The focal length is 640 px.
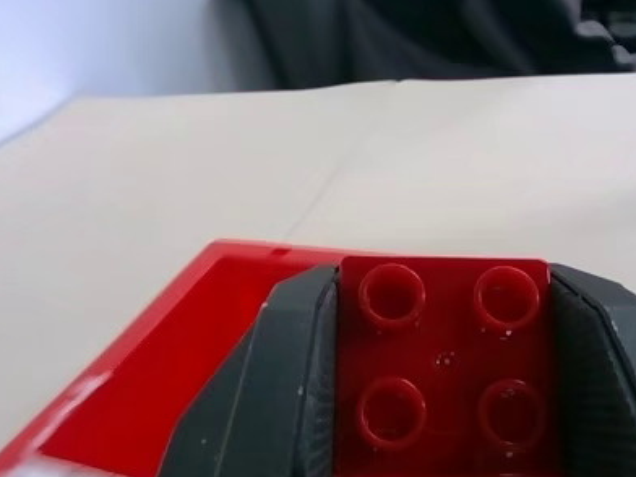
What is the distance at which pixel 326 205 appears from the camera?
469mm

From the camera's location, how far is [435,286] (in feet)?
0.293

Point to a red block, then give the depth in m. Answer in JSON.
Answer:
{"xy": [445, 375], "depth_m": 0.087}

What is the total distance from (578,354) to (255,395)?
4.0 cm

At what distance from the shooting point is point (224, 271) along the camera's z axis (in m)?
0.276

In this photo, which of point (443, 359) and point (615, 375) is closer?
point (615, 375)

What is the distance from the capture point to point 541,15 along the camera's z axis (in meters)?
0.882

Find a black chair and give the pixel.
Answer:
(300,2)

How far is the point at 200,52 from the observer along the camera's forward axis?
0.899m

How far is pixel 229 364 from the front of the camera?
7.1 centimetres

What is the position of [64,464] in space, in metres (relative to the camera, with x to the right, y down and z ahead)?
(-0.076, 0.069, 0.202)

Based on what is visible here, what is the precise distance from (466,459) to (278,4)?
1.009m

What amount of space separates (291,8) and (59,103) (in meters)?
0.437

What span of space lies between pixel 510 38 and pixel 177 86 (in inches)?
18.68

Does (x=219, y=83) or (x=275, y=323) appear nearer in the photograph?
(x=275, y=323)

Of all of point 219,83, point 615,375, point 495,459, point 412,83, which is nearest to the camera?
point 615,375

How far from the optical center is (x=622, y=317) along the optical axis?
0.233ft

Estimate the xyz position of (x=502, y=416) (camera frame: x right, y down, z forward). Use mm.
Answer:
(25, 24, 85)

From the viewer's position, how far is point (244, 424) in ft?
0.211
